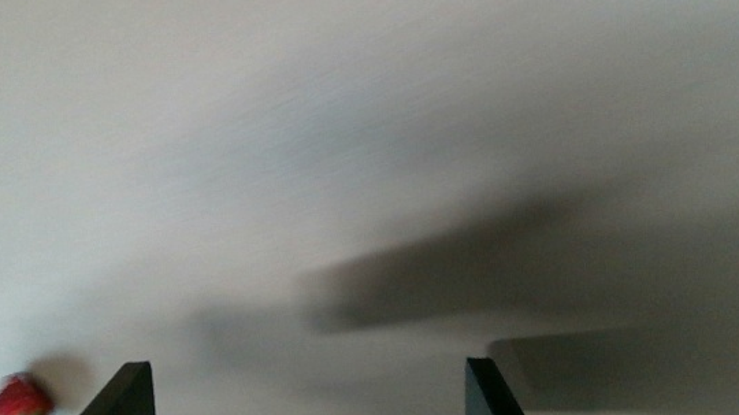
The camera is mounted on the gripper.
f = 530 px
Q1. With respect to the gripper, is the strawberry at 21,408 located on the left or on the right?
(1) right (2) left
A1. 2

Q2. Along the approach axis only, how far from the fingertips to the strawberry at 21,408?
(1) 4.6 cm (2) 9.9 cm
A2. 2

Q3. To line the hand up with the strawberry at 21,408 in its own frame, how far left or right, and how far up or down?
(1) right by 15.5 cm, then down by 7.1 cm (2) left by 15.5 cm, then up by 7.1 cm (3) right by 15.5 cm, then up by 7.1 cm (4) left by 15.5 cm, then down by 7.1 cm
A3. 4

